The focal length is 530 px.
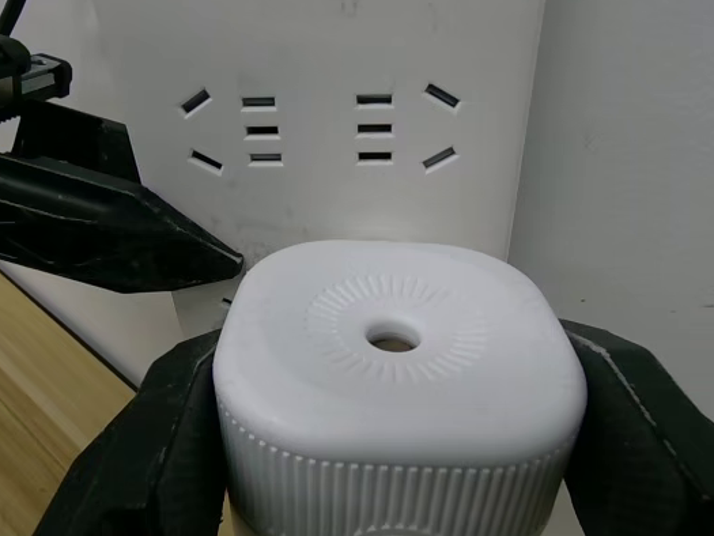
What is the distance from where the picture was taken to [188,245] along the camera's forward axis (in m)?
0.122

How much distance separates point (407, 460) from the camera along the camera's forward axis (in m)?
0.065

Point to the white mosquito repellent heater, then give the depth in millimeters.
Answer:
(395,366), 76 millimeters

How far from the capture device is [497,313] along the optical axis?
3.51 inches

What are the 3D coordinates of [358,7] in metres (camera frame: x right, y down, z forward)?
(0.000, -0.047, 0.098)

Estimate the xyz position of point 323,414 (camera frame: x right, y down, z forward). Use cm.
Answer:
(-0.4, 1.9, 6.7)

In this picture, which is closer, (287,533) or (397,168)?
(287,533)

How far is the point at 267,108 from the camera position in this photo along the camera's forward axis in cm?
11.1

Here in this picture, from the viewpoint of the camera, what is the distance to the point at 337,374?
0.073 meters

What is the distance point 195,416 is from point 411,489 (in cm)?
3.0

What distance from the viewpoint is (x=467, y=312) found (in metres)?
0.090

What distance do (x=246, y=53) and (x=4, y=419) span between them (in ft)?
1.289

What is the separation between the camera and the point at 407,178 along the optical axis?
116 mm

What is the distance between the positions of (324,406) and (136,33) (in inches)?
3.31

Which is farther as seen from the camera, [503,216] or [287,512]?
[503,216]

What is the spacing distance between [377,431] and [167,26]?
87 millimetres

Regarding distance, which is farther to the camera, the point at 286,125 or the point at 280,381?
the point at 286,125

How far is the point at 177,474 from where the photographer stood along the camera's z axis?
0.062 meters
